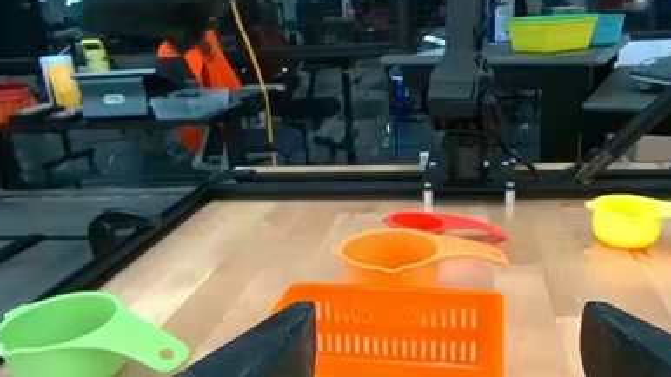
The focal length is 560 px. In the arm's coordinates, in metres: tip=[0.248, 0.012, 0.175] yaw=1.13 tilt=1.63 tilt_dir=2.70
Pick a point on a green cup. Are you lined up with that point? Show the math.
Green cup: at (66, 369)
Going straight down, the gripper lands: below the picture
Gap right in the picture ≈ -0.238 m
Gap up in the picture ≈ 0.232 m
Picture right, in the arm's axes = (cos(yaw), sin(yaw)) = (cos(1.13), sin(1.13)) = (0.427, 0.904)
Picture up, in the arm's axes = (-sin(yaw), cos(yaw)) = (-0.904, 0.427)
Move = gap right × picture right + gap up × picture up = -0.238 × (0.427, 0.904) + 0.232 × (-0.904, 0.427) = (-0.311, -0.116) m
Target = tip + move = (0.248, 0.012) + (-0.311, -0.116) = (-0.063, -0.104) m
Length of the move = √((-0.311)² + (-0.116)²) = 0.332 m
Lined up (within 0.02 m)? 0.332 ≥ 0.02, so no
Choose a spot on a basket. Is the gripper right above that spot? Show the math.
Basket: at (411, 341)
Going straight down, the gripper lands: below the picture
Gap right in the picture ≈ -0.004 m
Gap up in the picture ≈ 0.264 m
Picture right, in the arm's axes = (cos(yaw), sin(yaw)) = (cos(1.13), sin(1.13)) = (0.427, 0.904)
Picture up, in the arm's axes = (-sin(yaw), cos(yaw)) = (-0.904, 0.427)
Move = gap right × picture right + gap up × picture up = -0.004 × (0.427, 0.904) + 0.264 × (-0.904, 0.427) = (-0.240, 0.109) m
Target = tip + move = (0.248, 0.012) + (-0.240, 0.109) = (0.008, 0.121) m
Length of the move = √((-0.240)² + 0.109²) = 0.264 m
Lined up (within 0.02 m)? 0.264 ≥ 0.02, so no
